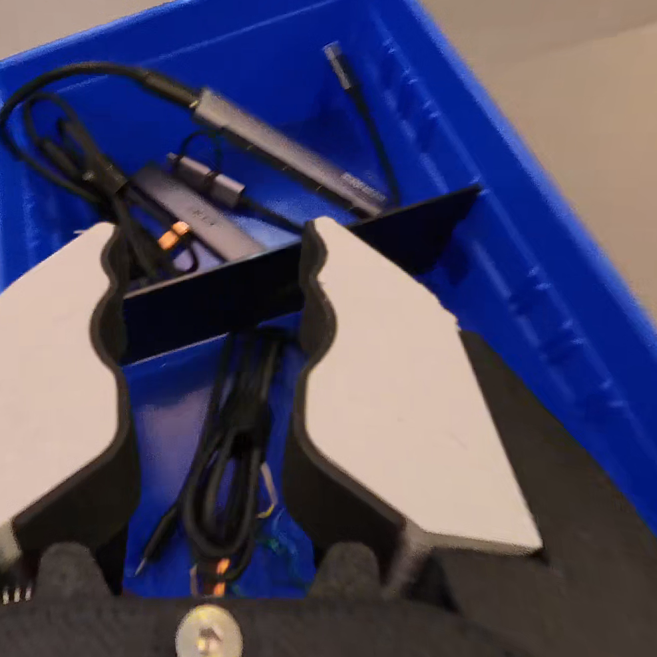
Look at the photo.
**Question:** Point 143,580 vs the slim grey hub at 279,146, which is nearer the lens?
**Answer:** The slim grey hub at 279,146.

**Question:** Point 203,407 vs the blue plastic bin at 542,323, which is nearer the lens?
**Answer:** The blue plastic bin at 542,323.

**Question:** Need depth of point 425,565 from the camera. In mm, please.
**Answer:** 68 millimetres.

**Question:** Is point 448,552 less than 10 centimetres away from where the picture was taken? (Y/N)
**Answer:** Y.

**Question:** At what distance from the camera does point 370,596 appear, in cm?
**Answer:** 6.1 centimetres.

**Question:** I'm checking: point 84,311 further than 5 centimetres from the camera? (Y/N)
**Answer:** Y.

